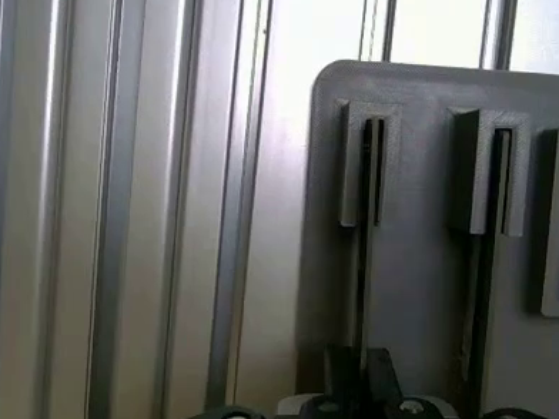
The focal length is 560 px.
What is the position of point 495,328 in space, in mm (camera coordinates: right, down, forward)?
(70, 38, 177)

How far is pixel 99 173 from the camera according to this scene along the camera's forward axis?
0.606 feet

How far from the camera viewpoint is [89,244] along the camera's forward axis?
0.611 feet

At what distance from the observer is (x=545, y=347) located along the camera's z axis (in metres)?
0.177

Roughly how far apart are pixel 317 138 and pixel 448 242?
0.174 ft

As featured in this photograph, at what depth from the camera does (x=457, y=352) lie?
0.178 m

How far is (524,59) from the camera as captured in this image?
17.8cm

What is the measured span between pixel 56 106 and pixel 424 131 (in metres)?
0.118

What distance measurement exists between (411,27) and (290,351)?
11.2 cm

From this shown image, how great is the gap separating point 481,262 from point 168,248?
0.326ft

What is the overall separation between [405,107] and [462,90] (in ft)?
0.062

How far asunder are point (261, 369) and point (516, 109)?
0.386 ft

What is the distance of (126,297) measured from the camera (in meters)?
0.187

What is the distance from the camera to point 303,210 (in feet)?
0.593

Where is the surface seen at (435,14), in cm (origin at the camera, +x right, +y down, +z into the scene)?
(5.1, -6.3, 17.8)

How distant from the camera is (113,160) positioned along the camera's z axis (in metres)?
0.185

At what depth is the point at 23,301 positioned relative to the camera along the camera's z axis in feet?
0.615

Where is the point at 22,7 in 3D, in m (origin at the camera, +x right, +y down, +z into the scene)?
(-0.081, -0.064, 0.181)
